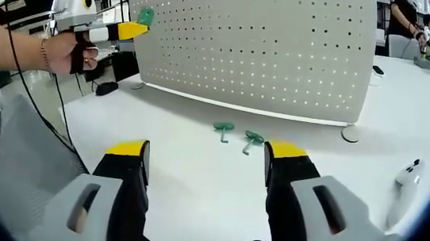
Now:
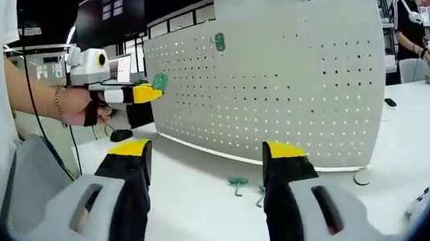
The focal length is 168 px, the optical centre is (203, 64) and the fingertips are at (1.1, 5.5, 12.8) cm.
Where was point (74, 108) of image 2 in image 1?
[61, 54]
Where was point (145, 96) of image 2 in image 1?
[130, 32]
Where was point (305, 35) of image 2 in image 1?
out of view
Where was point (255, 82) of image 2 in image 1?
[241, 33]
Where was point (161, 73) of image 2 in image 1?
[147, 8]
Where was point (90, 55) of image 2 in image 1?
out of view
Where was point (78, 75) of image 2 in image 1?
[64, 19]
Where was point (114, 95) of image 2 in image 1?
[99, 33]
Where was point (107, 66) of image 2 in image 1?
[93, 9]
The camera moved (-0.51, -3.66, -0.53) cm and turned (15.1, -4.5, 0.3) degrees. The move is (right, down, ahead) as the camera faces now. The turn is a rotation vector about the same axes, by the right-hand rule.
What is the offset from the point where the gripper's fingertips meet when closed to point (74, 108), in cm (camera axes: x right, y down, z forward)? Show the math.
In image 1: (61, 54)
Lens distortion: too large to triangulate
Estimated depth ≈ 23.2 cm
Right of the camera ≈ -23.5 cm
Down from the camera ≈ 8.1 cm
From the fingertips = (right, down, depth) − fingertips = (-23.5, 8.1, 23.2) − (1.1, 5.5, 12.8) = (-24.6, 2.6, 10.4) cm
Is that point where the fingertips would close? no
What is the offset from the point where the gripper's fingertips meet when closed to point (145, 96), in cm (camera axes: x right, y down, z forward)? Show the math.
In image 1: (130, 32)
Lens distortion: too large to triangulate
Estimated depth ≈ 25.9 cm
Right of the camera ≈ -9.5 cm
Down from the camera ≈ 5.3 cm
From the fingertips = (right, down, depth) − fingertips = (-9.5, 5.3, 25.9) − (1.1, 5.5, 12.8) = (-10.6, -0.2, 13.1) cm
Is that point where the fingertips would close? no
